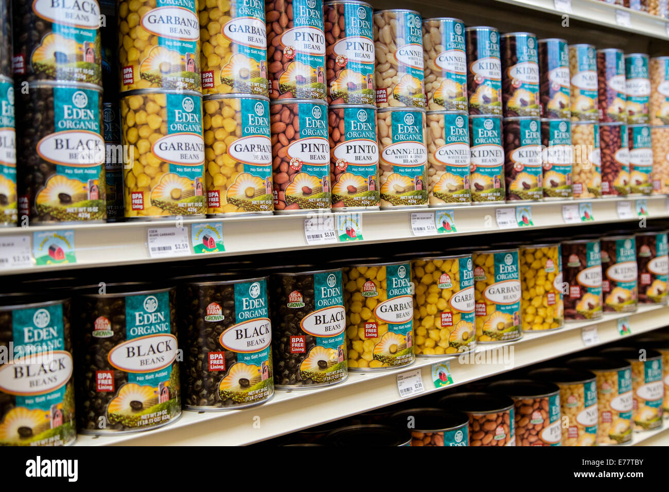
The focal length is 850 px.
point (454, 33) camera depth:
101.4 centimetres
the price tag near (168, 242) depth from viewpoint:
78.2 centimetres
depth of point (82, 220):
75.1 centimetres
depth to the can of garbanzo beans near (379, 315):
94.6 centimetres
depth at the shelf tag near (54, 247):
72.4 centimetres
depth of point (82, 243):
74.0 centimetres
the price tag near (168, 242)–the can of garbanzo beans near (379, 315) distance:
27.3 centimetres
